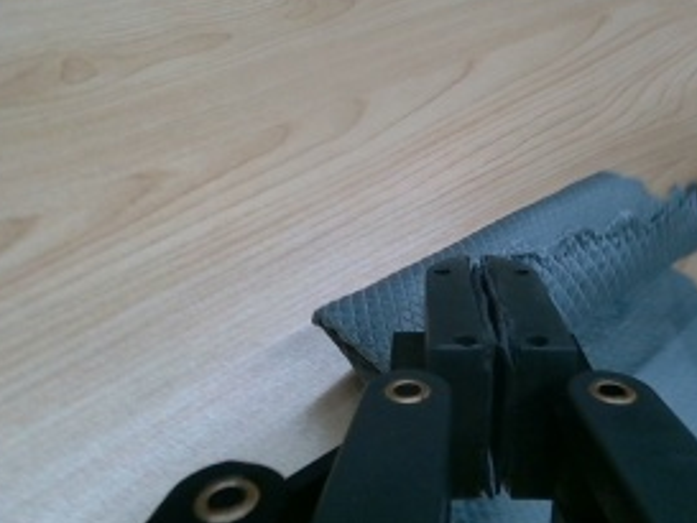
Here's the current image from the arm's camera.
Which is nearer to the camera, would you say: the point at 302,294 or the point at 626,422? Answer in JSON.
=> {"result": "point at 626,422"}
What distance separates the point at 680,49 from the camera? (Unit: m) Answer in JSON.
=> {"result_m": 0.287}
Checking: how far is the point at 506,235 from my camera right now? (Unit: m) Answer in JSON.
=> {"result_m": 0.133}
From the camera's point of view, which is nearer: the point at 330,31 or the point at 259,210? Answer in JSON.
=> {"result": "point at 259,210"}
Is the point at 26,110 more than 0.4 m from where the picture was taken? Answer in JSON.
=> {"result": false}
